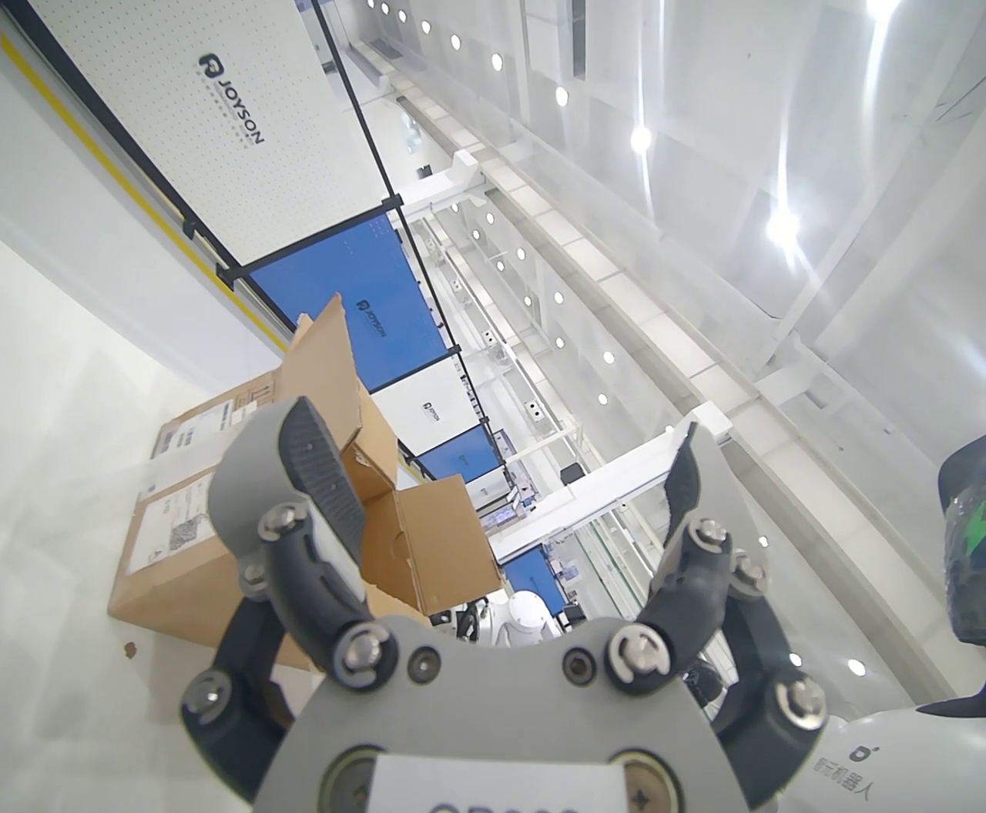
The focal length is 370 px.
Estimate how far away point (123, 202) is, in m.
1.542
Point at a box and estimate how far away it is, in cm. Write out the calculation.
Position in the image: (426, 546)
Edges: (400, 491), (444, 610)
Size in the image = sqrt((444 - 400)**2 + (610 - 491)**2) = 127 px
True size ~ 20.1 cm
Depth = focal length * true size / size in the image = 370 * 20.1 / 127 = 58.6 cm
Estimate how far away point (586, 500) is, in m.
5.689
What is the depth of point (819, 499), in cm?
407.2
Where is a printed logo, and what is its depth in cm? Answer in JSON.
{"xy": [224, 92], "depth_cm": 158.0}
